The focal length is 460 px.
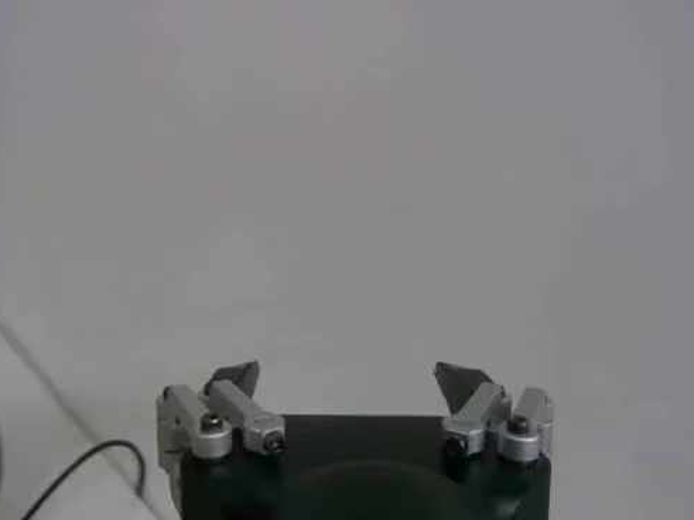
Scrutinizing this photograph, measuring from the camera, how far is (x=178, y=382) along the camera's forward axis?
0.501 meters

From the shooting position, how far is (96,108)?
0.546 m

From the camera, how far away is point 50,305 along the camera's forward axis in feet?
2.043

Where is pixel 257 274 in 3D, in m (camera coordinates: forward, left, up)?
(0.436, 0.085, -0.014)

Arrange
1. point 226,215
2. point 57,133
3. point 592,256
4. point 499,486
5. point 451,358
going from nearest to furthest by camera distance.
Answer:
point 499,486 → point 592,256 → point 451,358 → point 226,215 → point 57,133

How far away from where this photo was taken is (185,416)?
149 millimetres

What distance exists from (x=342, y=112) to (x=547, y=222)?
18.2cm

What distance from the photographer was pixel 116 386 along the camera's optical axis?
0.559 m

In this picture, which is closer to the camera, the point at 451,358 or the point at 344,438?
the point at 344,438

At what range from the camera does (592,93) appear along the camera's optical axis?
1.005 ft

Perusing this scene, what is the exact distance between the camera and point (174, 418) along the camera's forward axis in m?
0.157

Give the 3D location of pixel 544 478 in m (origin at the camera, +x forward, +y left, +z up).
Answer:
(0.142, -0.060, -0.066)

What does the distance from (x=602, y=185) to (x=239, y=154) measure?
0.305 metres

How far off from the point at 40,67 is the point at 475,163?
1.972ft

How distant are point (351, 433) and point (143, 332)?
44.2 cm

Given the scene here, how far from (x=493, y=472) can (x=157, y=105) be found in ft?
1.610

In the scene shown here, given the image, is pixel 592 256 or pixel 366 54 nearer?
pixel 592 256

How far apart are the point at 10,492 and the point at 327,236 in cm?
46.2

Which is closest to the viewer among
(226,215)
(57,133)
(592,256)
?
(592,256)

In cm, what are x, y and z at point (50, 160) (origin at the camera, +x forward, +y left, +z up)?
(60.2, 40.0, 13.4)

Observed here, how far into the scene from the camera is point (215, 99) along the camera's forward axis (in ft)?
1.484

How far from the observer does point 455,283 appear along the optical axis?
34.4cm
